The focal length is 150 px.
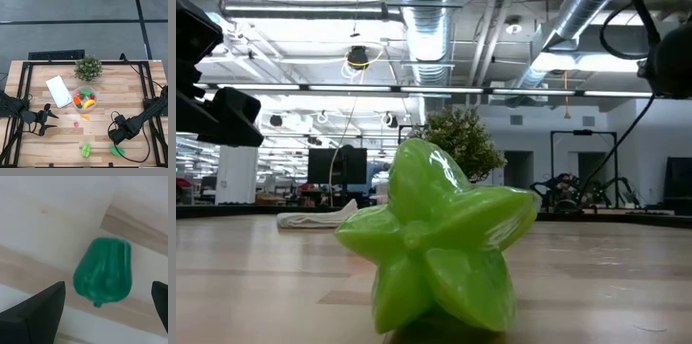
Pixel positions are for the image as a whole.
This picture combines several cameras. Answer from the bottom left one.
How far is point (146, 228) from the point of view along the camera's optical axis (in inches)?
5.46

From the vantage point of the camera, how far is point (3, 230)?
14.1 cm

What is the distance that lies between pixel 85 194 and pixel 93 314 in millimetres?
123

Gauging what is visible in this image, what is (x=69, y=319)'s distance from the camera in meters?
0.171

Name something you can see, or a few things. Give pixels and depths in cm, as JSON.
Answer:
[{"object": "pepper", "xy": [103, 271], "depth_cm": 11.0}]

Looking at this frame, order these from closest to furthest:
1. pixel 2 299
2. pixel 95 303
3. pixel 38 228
pixel 95 303
pixel 38 228
pixel 2 299

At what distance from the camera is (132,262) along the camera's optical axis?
0.488 ft

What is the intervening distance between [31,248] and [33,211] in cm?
3.3

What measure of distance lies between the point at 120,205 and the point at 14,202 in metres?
0.091

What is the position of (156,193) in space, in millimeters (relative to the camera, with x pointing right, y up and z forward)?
(64, 59, 129)

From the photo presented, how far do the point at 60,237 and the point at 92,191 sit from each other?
0.162 feet

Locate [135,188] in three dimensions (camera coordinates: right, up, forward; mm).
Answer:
(45, 62, 129)

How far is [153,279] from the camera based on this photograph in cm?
15.4

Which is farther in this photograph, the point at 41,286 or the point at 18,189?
the point at 41,286

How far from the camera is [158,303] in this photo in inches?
3.72

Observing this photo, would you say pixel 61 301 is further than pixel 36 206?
No

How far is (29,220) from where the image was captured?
13.8 cm

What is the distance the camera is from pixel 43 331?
0.073 meters
